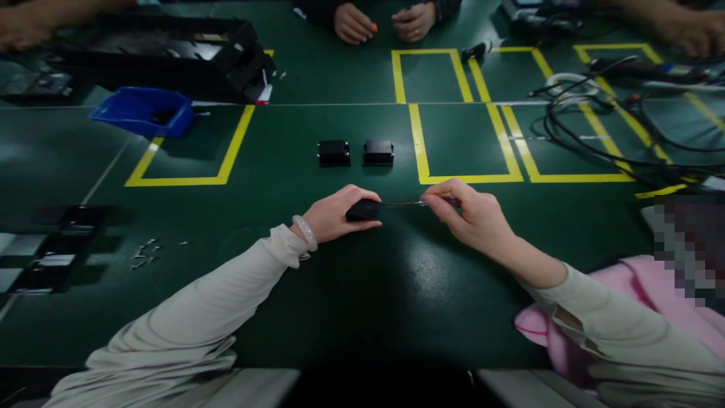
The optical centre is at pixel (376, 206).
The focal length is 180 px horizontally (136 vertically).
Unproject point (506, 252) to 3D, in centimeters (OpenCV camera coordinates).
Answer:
(13.4, 6.3, 18.5)

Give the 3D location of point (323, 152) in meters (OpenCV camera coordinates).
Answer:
(-0.092, -0.124, 0.315)

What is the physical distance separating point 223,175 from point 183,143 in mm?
165

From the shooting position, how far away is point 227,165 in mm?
350

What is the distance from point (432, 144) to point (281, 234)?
1.08 meters

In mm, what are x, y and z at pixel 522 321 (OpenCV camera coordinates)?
(187, 195, 229)

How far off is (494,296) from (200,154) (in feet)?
2.06

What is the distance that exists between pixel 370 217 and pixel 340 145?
7.27 inches

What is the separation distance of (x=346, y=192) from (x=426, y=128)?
3.330 feet

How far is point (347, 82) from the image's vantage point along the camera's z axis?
0.46 metres

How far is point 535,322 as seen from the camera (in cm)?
22.7

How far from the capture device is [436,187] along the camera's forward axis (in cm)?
18.6

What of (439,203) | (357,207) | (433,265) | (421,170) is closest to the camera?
(439,203)

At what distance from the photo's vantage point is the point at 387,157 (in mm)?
335

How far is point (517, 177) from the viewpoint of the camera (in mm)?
329

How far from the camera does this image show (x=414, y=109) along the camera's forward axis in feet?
1.32

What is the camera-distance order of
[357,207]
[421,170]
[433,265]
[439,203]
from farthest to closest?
1. [421,170]
2. [433,265]
3. [357,207]
4. [439,203]

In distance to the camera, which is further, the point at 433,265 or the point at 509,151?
the point at 509,151

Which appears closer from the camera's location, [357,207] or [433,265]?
[357,207]

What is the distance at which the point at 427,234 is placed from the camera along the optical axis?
11.30 inches

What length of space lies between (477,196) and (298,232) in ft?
0.70

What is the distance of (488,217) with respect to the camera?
17.3cm
